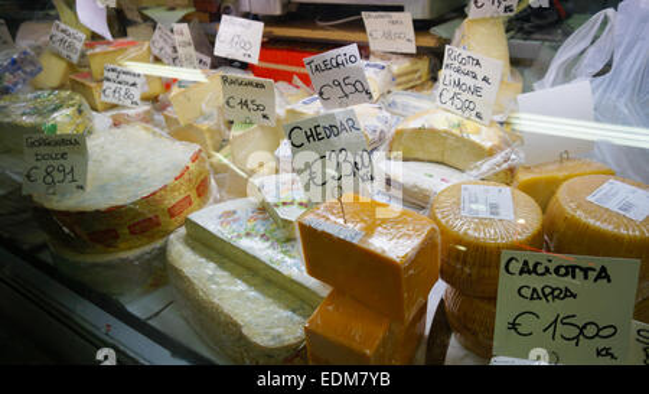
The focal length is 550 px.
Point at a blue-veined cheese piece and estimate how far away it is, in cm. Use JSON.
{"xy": [235, 305], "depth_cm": 70.2}
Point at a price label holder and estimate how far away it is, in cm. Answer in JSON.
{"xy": [564, 308], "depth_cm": 51.2}
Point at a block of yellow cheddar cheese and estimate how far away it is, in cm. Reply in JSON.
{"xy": [372, 253], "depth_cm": 56.7}
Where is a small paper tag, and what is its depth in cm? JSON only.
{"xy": [469, 84], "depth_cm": 80.1}
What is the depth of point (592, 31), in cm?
84.9
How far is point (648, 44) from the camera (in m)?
0.771
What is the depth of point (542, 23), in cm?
93.6
